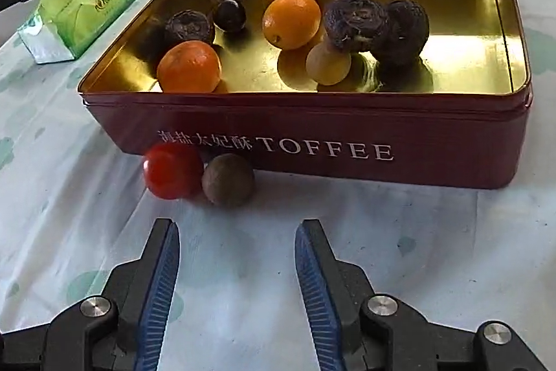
the rough brown round fruit at x=227, y=180 observed depth = 178 mm
the rough brown round fruit at x=227, y=180 est. width = 24 mm
measured distance the dark wrinkled fruit at x=356, y=22 to the small red tomato at x=173, y=166 = 116 mm
